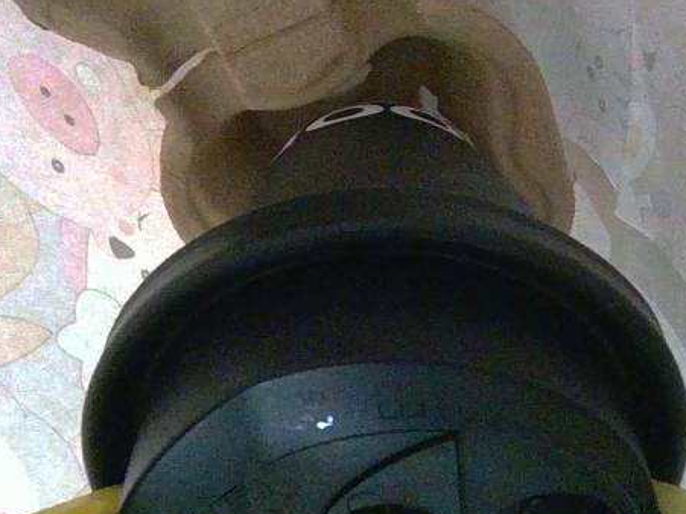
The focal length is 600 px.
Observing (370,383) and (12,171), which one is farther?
(12,171)

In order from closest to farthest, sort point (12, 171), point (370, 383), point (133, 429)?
point (370, 383) → point (133, 429) → point (12, 171)

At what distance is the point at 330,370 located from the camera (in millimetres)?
61

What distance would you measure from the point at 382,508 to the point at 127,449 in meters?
0.040

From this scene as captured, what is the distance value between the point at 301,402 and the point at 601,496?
38 mm

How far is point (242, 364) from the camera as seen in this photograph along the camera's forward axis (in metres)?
0.065

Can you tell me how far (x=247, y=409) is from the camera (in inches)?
2.46

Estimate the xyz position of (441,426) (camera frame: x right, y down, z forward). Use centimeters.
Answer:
(1.0, 1.8, 6.1)

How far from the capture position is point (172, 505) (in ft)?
0.218

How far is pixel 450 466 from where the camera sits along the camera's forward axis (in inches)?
2.50

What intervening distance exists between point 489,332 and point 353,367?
1.6 cm

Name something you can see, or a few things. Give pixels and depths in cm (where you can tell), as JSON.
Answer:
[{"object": "takeout coffee", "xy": [381, 426], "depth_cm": 6.1}, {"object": "brown pulp cup carrier", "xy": [274, 31]}]

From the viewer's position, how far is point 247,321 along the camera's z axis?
0.229 ft

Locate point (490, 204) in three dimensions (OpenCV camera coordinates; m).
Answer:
(0.018, -0.006, 0.071)

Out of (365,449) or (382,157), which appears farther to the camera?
(382,157)

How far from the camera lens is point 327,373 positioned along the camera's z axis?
61 mm

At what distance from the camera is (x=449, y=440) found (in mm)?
62
